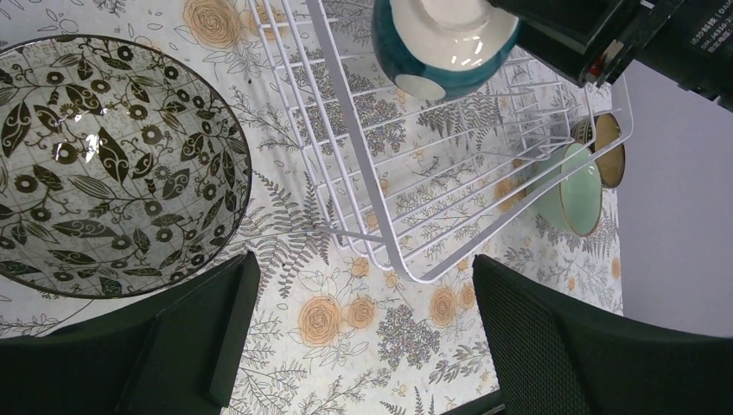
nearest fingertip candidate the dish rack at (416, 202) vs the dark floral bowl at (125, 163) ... the dark floral bowl
